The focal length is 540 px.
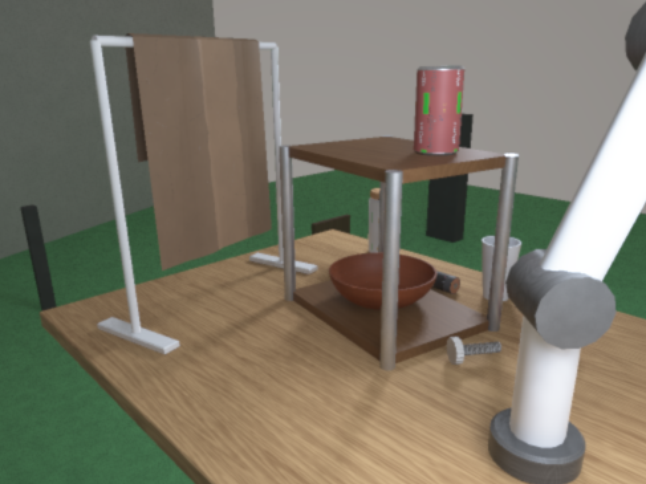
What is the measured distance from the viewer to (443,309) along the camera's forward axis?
2.945 feet

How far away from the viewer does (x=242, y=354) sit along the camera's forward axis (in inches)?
31.29

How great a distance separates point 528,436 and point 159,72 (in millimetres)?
683

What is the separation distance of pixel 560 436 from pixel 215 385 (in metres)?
0.423

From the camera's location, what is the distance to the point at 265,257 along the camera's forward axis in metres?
1.169

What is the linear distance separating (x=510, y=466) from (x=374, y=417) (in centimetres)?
16.5

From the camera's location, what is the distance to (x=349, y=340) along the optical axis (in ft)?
2.739

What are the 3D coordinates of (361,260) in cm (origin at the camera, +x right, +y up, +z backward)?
(7.1, -3.6, -100.0)

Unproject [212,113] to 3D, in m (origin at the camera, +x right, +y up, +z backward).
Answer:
(-0.183, 0.212, -0.897)

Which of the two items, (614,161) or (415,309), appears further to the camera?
(415,309)

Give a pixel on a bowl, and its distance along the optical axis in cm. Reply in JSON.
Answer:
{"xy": [370, 277], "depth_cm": 99.4}

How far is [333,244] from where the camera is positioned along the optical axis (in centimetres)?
129.0

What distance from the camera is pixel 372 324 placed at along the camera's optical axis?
849 mm

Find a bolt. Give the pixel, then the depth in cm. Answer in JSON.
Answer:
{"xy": [459, 350], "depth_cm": 74.5}

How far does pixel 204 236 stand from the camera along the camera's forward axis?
91.4 cm

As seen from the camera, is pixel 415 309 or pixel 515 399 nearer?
pixel 515 399

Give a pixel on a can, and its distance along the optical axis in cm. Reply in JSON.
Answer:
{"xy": [438, 110], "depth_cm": 76.0}

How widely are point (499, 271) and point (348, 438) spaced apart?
369mm

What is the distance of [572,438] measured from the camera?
55.6 cm
